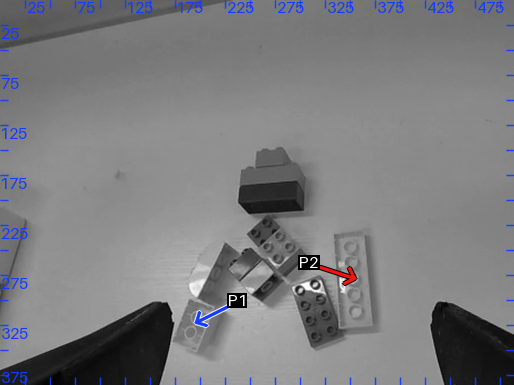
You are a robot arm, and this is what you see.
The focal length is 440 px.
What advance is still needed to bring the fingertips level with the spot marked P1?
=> About 0.147 meters.
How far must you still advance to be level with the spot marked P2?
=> About 0.174 meters.
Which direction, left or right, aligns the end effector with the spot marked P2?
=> Right.
